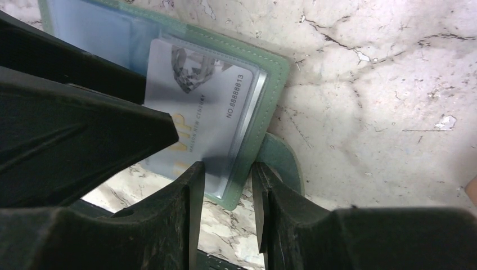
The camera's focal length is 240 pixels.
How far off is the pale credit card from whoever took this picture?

0.13 m

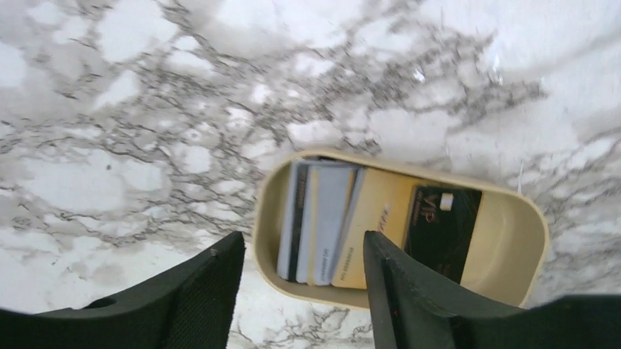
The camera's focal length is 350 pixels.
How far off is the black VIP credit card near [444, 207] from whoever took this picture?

0.24 m

